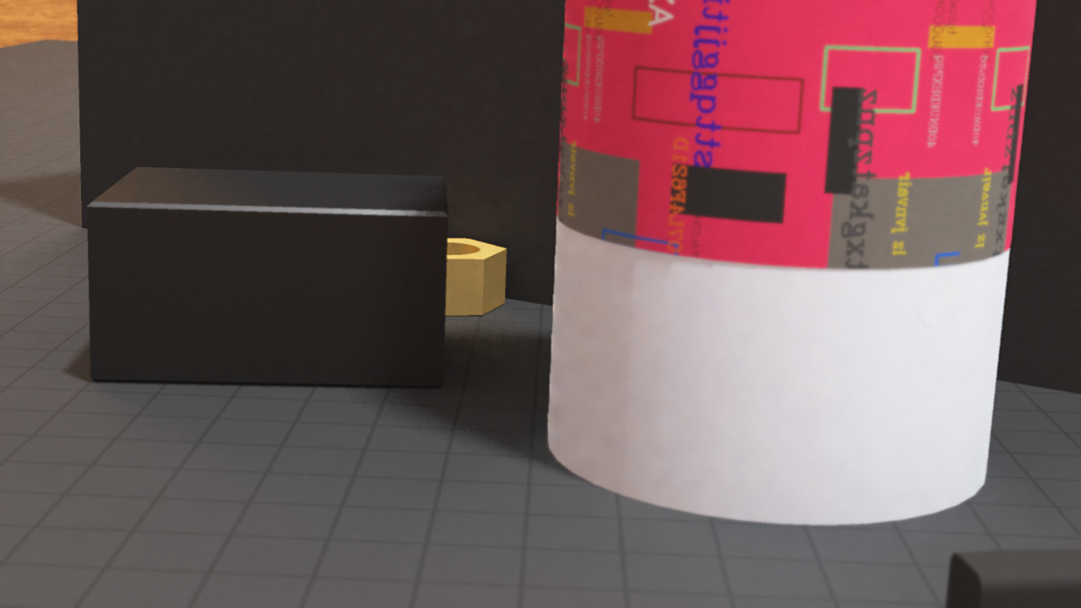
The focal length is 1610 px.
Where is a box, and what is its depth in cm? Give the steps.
Pixel: (268, 279)
Edges: (89, 274), (446, 281)
Span in the image = √((446 - 89)² + (281 - 274)²) = 357 px
Physical span ≈ 6.7 cm
Distance = focal length · physical span / span in the image = 1610 · 6.7 / 357 = 30.2 cm
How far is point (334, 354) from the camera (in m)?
0.309
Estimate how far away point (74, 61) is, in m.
1.032
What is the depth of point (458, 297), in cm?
37.3
